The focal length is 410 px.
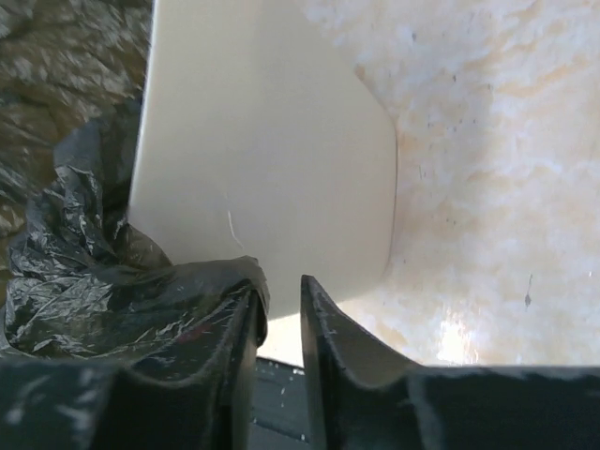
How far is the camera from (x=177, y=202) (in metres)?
0.129

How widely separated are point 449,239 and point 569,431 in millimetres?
310

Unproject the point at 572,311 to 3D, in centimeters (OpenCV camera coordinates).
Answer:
(18.6, 5.9, 27.8)

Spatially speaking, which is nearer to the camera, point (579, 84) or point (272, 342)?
point (579, 84)

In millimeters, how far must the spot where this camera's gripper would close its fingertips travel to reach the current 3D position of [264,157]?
54

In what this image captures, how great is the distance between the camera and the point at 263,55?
163 millimetres

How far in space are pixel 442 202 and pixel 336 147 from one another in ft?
0.452

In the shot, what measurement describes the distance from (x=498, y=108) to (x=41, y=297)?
0.322 m

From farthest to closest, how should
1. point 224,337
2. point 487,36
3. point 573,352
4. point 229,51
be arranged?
point 487,36
point 573,352
point 229,51
point 224,337

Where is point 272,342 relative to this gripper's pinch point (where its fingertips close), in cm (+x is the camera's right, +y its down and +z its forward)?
(-2.0, 9.6, 25.4)

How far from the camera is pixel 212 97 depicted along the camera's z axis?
137mm

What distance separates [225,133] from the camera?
0.474ft

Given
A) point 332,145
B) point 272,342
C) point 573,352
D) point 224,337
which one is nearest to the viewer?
point 224,337

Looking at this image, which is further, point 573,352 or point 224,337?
point 573,352

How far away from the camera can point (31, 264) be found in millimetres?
133

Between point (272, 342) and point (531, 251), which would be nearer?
point (531, 251)

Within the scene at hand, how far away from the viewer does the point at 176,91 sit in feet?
0.407

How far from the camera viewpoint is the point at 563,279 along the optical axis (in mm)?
283

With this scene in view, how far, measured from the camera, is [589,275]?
275 millimetres

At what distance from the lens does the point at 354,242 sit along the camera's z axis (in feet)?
0.900

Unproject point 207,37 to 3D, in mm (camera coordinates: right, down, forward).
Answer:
(-31, -63, 134)

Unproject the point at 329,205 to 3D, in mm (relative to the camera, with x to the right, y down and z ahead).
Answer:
(17, -11, 232)

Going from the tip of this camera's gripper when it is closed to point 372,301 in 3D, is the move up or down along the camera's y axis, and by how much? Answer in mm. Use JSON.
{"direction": "down", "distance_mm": 45}

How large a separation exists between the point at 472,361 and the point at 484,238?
0.093 meters

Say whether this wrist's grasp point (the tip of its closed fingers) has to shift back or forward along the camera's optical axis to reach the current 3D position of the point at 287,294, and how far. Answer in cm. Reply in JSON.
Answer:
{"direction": "forward", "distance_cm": 5.2}

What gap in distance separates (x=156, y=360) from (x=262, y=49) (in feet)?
0.428

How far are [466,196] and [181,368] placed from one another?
297 mm
